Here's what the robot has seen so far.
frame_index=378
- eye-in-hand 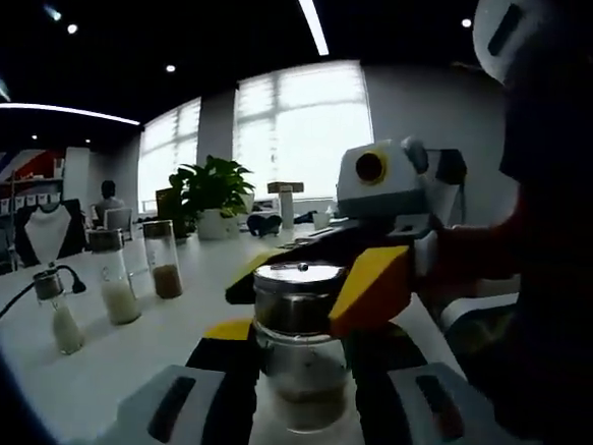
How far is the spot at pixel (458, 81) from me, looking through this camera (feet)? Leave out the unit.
5.5
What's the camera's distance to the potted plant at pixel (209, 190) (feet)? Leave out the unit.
2.8
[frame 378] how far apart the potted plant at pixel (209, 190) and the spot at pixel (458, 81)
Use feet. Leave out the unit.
9.9
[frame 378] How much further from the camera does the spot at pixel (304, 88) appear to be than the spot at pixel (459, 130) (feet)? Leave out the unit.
1.7
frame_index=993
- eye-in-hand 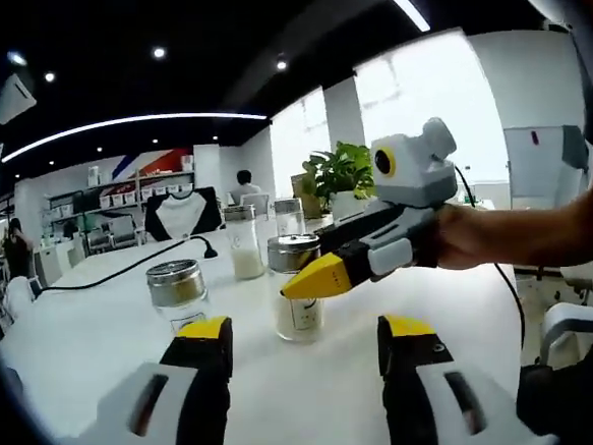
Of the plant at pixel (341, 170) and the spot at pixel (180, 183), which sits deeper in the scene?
spot at pixel (180, 183)
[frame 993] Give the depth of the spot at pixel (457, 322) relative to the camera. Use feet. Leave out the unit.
0.5
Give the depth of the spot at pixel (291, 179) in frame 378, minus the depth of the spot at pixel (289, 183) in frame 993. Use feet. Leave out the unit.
-5.3
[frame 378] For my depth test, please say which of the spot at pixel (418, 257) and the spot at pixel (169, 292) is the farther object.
spot at pixel (169, 292)
